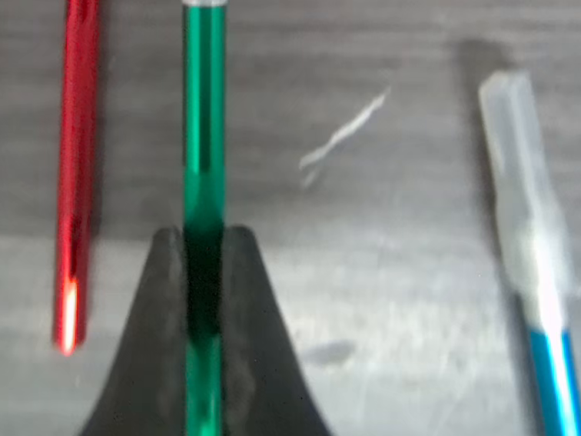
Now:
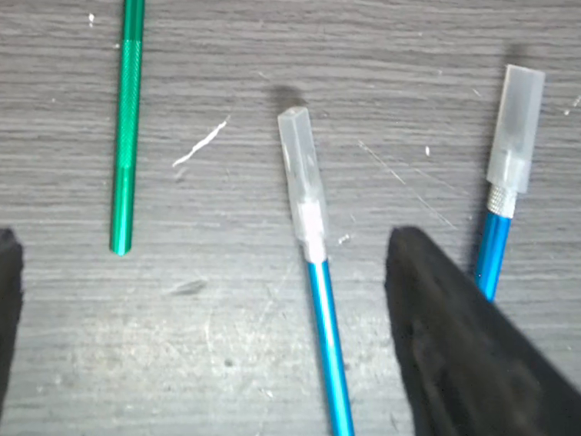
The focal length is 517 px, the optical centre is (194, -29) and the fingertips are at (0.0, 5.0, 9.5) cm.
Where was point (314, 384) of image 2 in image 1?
out of view
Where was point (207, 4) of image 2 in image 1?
out of view
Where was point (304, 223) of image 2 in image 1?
[532, 265]
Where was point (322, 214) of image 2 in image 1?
[562, 251]
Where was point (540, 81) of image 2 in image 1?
out of view
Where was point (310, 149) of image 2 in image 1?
[537, 144]
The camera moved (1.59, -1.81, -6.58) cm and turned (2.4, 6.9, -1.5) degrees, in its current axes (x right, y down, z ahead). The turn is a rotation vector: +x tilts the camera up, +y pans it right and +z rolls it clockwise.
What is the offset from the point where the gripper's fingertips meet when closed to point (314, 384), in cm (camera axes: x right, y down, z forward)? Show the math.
Same point in image 1: out of view, so can't triangulate
Depth ≈ 18.2 cm
Right of the camera ≈ 4.2 cm
Down from the camera ≈ 13.7 cm
Offset = (right, down, depth) − fingertips = (4.2, 13.7, 18.2) − (0.0, 5.0, 9.5) = (4.2, 8.7, 8.7) cm
Is that point where the fingertips would close? no
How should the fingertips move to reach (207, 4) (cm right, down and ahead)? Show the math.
Same point in image 1: out of view, so can't triangulate
Depth ≈ 18.2 cm
Right of the camera = (x − centre x) × depth / focal length = (207 − 194) × 18.2 / 517 = 0.5 cm
Down from the camera = (y − centre y) × depth / focal length = (4 − (-29)) × 18.2 / 517 = 1.2 cm
Offset = (right, down, depth) − fingertips = (0.5, 1.2, 18.2) − (0.0, 5.0, 9.5) = (0.5, -3.8, 8.7) cm
Is that point where the fingertips would close? no
